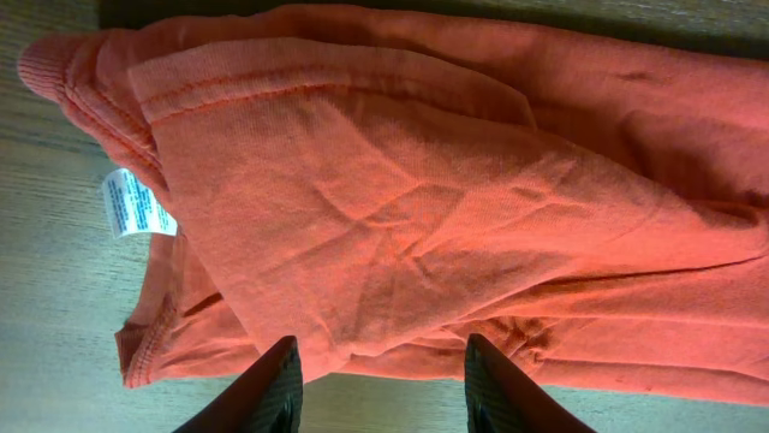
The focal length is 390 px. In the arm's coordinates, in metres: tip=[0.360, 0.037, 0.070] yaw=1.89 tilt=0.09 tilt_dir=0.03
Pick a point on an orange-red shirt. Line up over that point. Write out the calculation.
Orange-red shirt: at (457, 205)
Going straight down, the gripper lands at: (386, 247)
Offset right in the picture ≈ 0.022 m
Offset up in the picture ≈ 0.019 m
Picture right, in the arm's axes = (cos(yaw), sin(yaw)) = (cos(1.89), sin(1.89)) = (-0.314, 0.949)
Picture up, in the arm's axes = (-sin(yaw), cos(yaw)) = (-0.949, -0.314)
Move = offset right * picture right + offset up * picture up = 0.022 * (-0.314, 0.949) + 0.019 * (-0.949, -0.314) = (-0.025, 0.015) m
Target = tip + move = (0.360, 0.037) + (-0.025, 0.015) = (0.335, 0.052) m
Length of the move = sqrt((-0.025)^2 + 0.015^2) = 0.029 m
Lined up already (within 0.02 m)? 0.029 >= 0.02, so no
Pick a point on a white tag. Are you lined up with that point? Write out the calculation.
White tag: at (136, 205)
Going straight down, the gripper lands at: (386, 247)
Offset right in the picture ≈ -0.099 m
Offset up in the picture ≈ 0.002 m
Picture right, in the arm's axes = (cos(yaw), sin(yaw)) = (cos(1.89), sin(1.89)) = (-0.314, 0.949)
Picture up, in the arm's axes = (-sin(yaw), cos(yaw)) = (-0.949, -0.314)
Move = offset right * picture right + offset up * picture up = -0.099 * (-0.314, 0.949) + 0.002 * (-0.949, -0.314) = (0.029, -0.095) m
Target = tip + move = (0.360, 0.037) + (0.029, -0.095) = (0.389, -0.058) m
Length of the move = sqrt(0.029^2 + (-0.095)^2) = 0.099 m
Lined up (within 0.02 m)? 0.099 >= 0.02, so no
